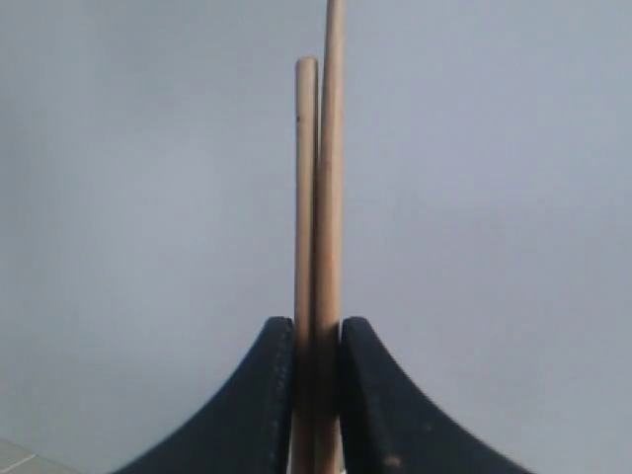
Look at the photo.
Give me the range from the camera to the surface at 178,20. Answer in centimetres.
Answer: 49.7cm
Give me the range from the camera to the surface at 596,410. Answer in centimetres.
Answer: 35.2cm
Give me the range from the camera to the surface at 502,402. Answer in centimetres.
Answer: 38.7cm
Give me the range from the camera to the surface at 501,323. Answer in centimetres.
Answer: 38.2cm
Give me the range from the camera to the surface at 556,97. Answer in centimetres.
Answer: 35.4cm
